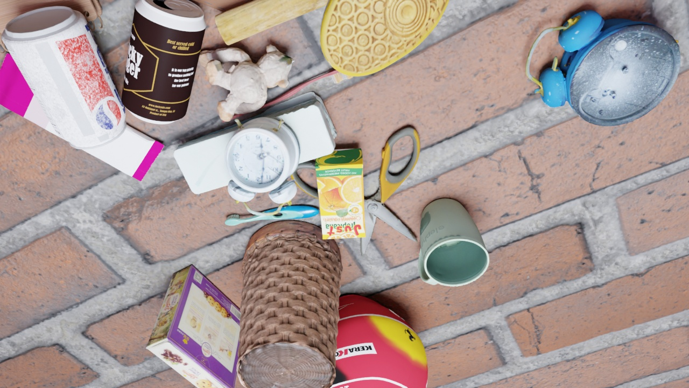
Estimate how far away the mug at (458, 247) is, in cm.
68.1
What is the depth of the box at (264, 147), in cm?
61.7
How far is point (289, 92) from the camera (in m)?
0.591
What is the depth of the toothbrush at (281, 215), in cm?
70.4
